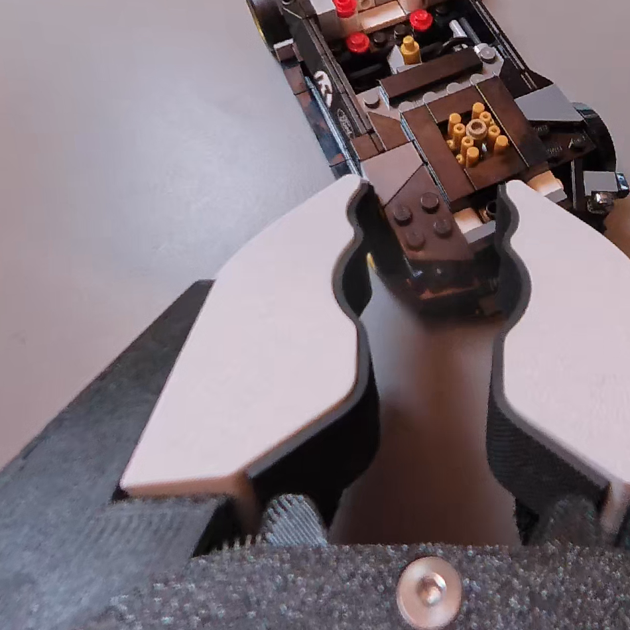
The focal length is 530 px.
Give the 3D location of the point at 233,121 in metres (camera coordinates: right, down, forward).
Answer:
(-0.026, -0.069, 0.190)

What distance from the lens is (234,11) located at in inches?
8.04

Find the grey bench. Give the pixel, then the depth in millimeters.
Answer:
[44, 174], 197 millimeters

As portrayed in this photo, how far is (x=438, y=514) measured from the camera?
0.15m

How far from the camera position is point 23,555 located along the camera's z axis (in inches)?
2.68

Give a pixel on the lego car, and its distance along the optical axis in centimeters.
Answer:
(409, 71), 14.9 centimeters

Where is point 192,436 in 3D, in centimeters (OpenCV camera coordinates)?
(-1.3, 1.4, 7.5)

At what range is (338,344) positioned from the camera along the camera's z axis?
0.08 metres

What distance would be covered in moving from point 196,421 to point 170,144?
0.14 m

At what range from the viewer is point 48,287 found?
185mm

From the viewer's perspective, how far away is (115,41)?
0.684ft

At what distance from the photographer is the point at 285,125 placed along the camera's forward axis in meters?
0.19

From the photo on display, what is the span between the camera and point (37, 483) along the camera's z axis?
0.07 metres
